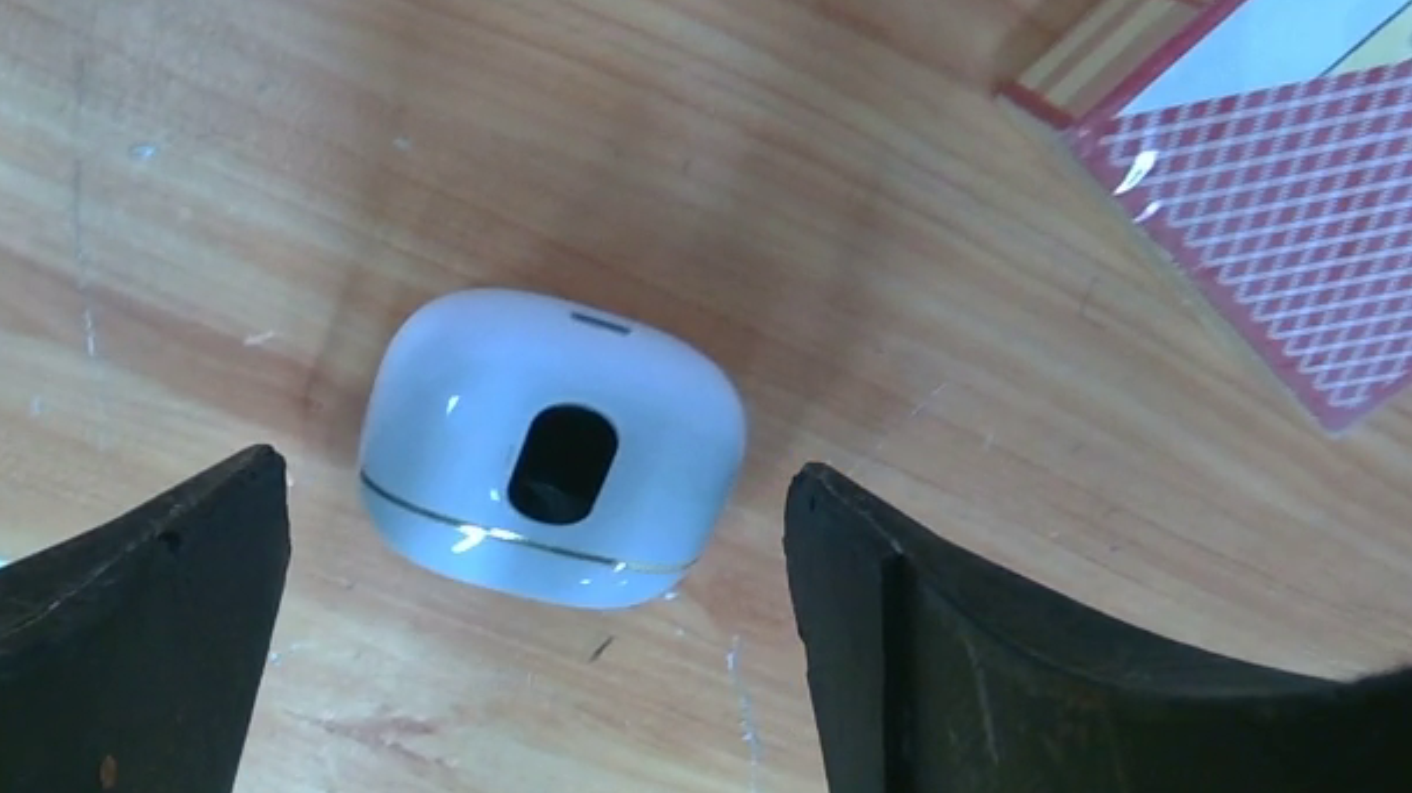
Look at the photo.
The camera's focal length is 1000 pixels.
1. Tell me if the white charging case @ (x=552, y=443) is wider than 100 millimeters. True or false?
false
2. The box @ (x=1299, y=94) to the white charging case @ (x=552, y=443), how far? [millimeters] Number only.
99
